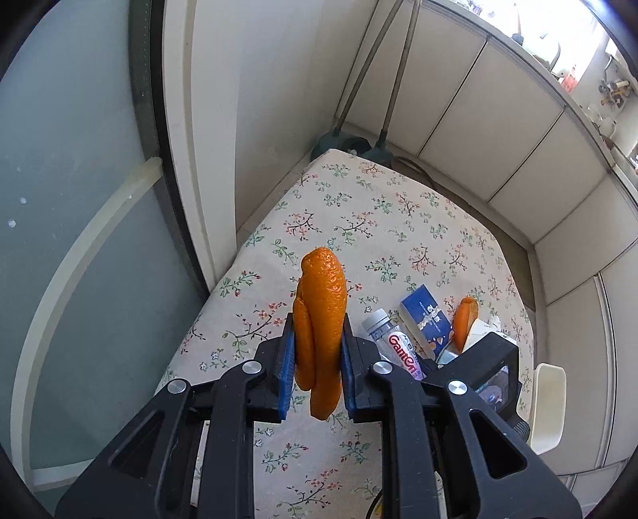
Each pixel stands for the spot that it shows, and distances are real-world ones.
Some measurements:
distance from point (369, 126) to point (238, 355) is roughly 98.5 cm
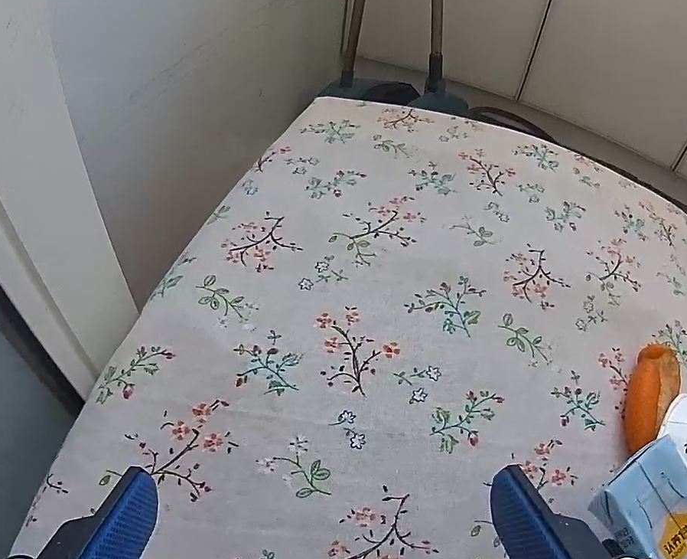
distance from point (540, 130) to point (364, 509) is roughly 98.5 cm
